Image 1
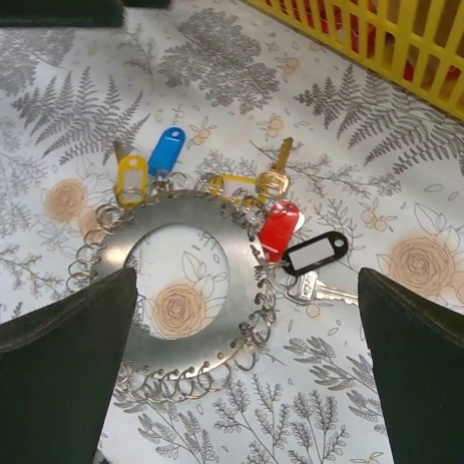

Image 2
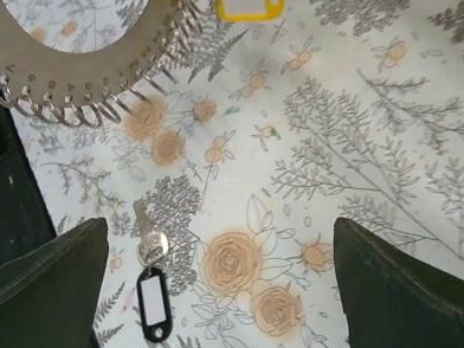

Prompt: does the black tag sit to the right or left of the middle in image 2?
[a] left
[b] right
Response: a

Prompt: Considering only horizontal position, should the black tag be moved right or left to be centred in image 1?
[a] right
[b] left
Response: b

